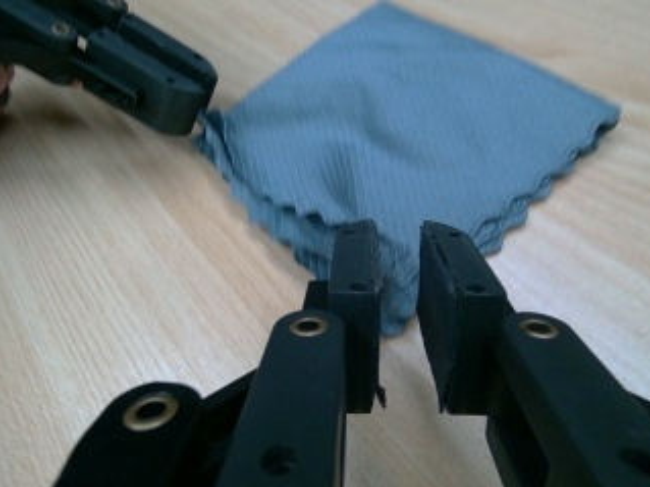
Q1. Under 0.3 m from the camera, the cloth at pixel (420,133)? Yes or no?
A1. Yes.

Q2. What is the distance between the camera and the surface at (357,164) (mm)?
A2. Around 154 mm.

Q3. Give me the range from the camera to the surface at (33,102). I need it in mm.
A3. Depth: 244 mm.

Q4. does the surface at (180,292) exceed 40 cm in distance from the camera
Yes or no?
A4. No.

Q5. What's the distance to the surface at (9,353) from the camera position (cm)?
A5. I'd estimate 15.2 cm.

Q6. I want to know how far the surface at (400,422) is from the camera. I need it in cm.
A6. 11.3 cm.

